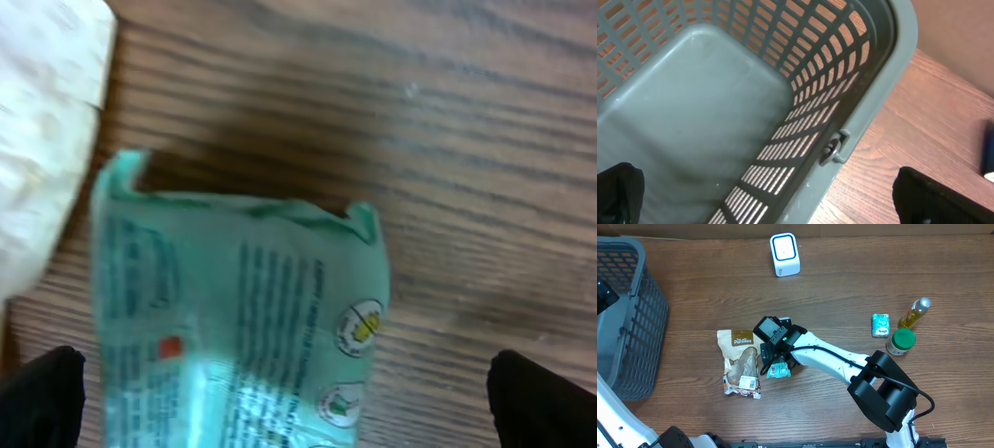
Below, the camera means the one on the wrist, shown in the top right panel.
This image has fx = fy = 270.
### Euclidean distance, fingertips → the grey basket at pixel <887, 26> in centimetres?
It's 18.4 cm.

